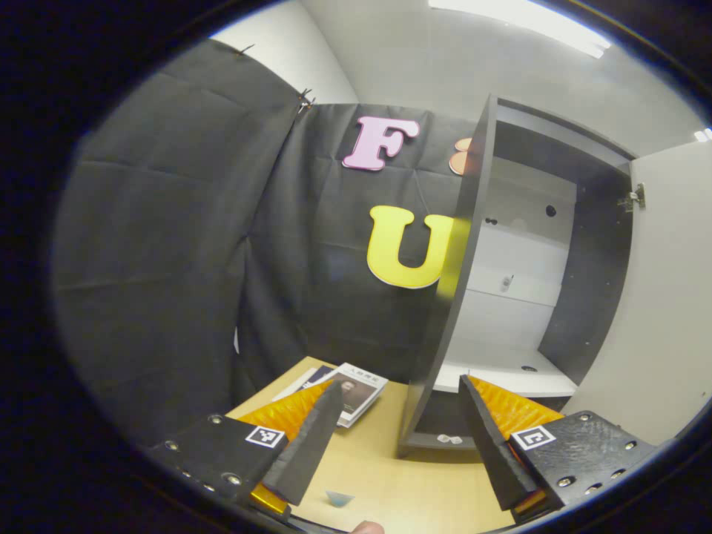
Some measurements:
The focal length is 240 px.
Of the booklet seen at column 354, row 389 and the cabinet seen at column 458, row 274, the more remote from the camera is the booklet.
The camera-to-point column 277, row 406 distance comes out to 0.104 metres.
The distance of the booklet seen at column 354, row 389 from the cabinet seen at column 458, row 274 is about 0.530 metres.
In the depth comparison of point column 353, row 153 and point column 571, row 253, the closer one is point column 571, row 253.
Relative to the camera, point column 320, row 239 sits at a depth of 0.927 metres.
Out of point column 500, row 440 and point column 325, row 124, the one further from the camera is point column 325, row 124.
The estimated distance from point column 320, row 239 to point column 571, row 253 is 0.901 metres.
